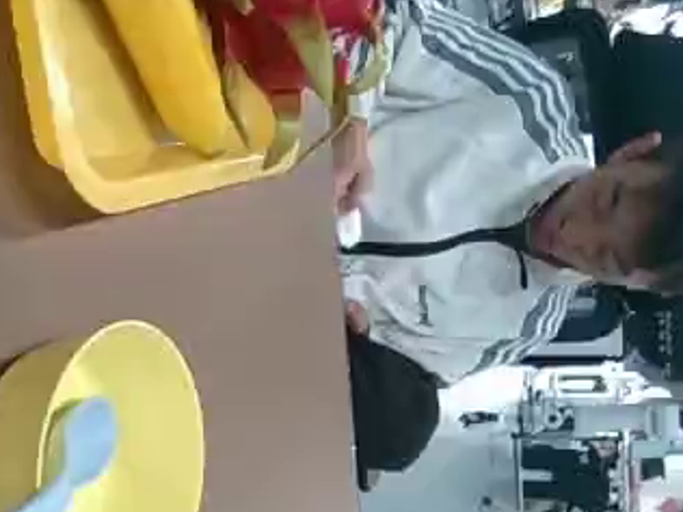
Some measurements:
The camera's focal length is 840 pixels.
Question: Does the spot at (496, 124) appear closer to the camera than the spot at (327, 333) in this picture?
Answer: No

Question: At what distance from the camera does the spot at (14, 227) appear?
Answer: The camera is 33.4 cm from the spot at (14, 227).

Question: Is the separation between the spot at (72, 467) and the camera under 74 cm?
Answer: Yes

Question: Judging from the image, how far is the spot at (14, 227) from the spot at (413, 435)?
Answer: 55.4 cm

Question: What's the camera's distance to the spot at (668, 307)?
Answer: It's about 208.7 cm away.

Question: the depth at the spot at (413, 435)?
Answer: Depth: 81.5 cm.

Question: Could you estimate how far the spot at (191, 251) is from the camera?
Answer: It's roughly 47.8 cm from the lens.

